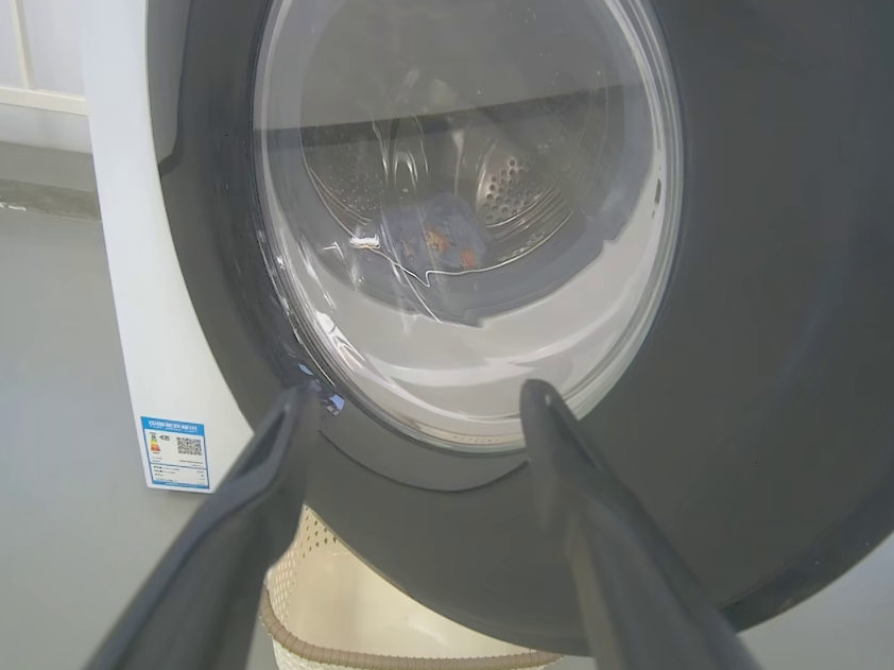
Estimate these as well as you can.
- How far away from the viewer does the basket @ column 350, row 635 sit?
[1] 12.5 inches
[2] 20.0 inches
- 2
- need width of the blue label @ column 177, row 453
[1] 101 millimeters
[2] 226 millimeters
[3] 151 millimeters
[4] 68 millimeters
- 4
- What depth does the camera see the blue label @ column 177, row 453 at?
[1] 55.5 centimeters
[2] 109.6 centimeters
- 1
